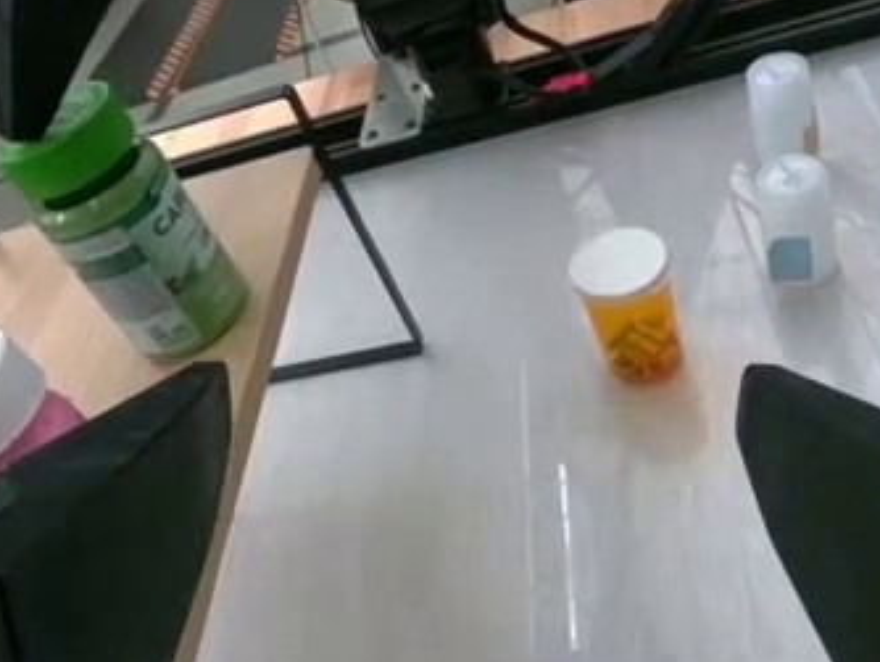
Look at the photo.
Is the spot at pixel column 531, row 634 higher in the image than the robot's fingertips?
No.
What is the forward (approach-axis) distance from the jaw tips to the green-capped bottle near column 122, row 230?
~17.7 cm.
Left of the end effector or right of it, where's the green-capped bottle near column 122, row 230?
Left.
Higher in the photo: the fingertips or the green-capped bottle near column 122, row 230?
The green-capped bottle near column 122, row 230.
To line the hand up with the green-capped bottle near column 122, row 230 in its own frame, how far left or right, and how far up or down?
10.9 cm left, 3.7 cm down.
